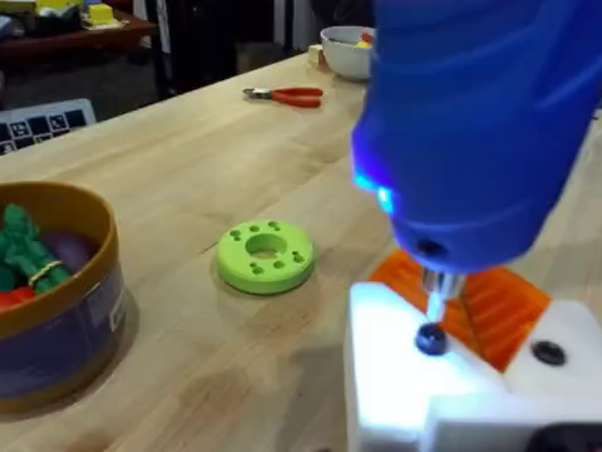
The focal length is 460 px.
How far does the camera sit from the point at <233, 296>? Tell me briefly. Measured from the camera, the point at <233, 296> is 15.5 inches away.
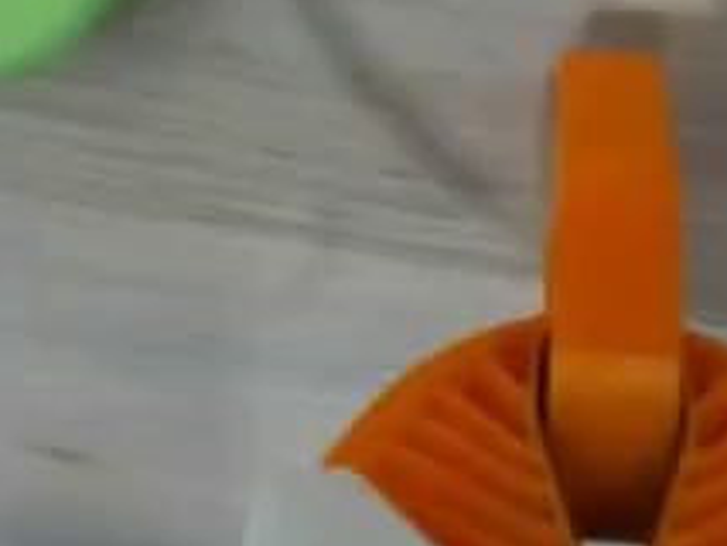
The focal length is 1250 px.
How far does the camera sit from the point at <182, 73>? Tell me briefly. Measured from the camera, the point at <182, 73> is 10.8 inches away.
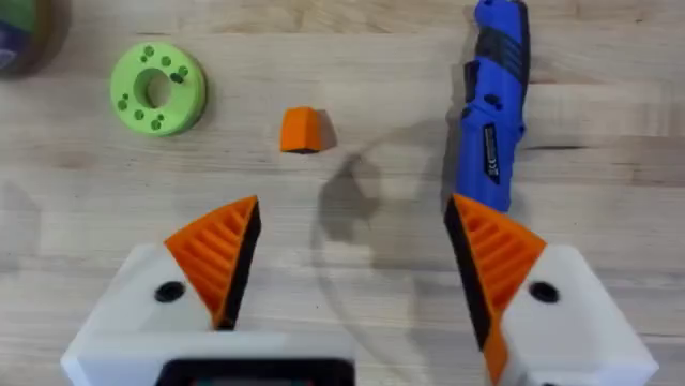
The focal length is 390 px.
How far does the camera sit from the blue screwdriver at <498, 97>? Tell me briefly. Measured from the camera, the blue screwdriver at <498, 97> is 12.8 inches away.
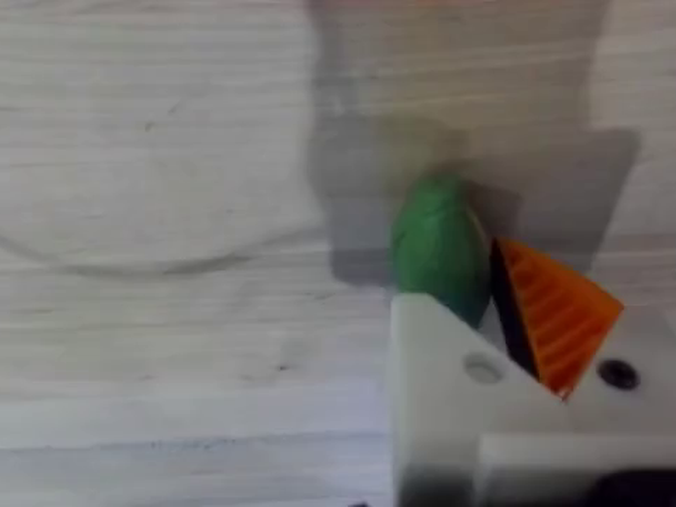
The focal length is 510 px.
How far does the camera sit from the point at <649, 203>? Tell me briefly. Measured from the camera, the point at <649, 203> is 7.0 inches away.
